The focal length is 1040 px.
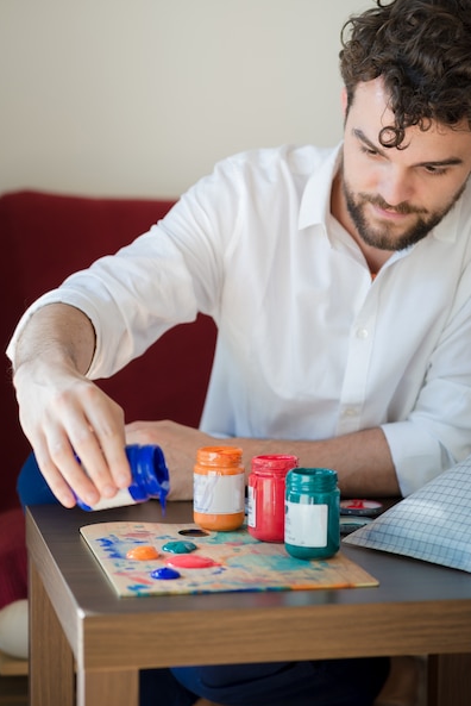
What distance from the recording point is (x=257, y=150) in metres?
1.79

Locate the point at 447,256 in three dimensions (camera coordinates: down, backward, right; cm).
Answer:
(-15, -165, 34)

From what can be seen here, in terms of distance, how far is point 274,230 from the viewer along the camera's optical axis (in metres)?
1.70

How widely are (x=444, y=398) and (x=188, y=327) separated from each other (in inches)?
29.4

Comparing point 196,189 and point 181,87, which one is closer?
point 196,189

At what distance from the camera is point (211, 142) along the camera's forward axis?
2371 mm

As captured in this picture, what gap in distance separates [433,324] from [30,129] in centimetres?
108

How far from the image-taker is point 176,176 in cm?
235

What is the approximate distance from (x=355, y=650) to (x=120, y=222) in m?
1.39

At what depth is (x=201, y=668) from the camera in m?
1.38

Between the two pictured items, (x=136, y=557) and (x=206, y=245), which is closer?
(x=136, y=557)

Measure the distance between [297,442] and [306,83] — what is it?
1.21 meters

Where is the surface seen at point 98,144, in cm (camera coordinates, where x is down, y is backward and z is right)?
(-46, -231, -31)

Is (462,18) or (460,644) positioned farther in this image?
(462,18)

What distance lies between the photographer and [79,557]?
3.53 feet

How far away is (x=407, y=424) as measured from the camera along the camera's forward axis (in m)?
1.53

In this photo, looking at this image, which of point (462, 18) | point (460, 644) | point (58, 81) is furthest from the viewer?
point (58, 81)

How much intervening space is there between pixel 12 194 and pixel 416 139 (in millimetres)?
1003

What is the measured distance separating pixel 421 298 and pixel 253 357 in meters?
0.29

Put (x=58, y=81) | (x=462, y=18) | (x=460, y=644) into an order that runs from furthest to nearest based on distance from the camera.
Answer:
(x=58, y=81), (x=462, y=18), (x=460, y=644)

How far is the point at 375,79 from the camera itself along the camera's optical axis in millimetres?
1501

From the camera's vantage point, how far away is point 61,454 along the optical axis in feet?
3.24

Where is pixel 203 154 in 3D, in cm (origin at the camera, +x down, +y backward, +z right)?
(-45, -236, -7)
